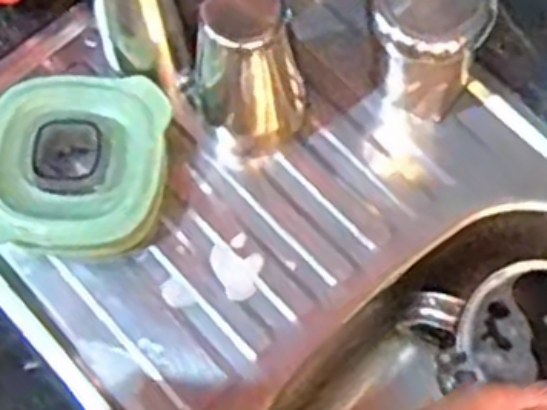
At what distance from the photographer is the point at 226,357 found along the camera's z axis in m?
0.682

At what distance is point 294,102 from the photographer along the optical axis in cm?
72.9

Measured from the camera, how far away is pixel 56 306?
2.257 feet

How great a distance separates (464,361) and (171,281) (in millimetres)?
217

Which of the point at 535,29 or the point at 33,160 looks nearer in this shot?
the point at 33,160

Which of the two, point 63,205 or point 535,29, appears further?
point 535,29

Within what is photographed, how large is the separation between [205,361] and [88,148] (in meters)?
0.180

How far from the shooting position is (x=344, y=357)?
2.442 feet

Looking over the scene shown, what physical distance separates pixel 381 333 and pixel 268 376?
0.126m

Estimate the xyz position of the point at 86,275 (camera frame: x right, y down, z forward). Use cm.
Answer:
(-13.6, 5.1, 69.6)

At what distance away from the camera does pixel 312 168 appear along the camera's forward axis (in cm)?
83.8

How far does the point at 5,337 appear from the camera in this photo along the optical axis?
0.687m

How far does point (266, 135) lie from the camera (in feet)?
2.350

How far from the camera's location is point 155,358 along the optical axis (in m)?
0.686

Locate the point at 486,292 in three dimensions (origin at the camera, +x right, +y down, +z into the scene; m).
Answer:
(0.153, 0.063, 0.690)

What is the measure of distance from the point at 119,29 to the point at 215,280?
198 mm

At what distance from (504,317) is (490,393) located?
0.131m

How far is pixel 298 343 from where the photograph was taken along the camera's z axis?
2.232 ft

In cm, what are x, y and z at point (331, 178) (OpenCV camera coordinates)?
(5.1, -2.3, 84.2)

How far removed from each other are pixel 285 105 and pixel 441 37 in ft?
0.412
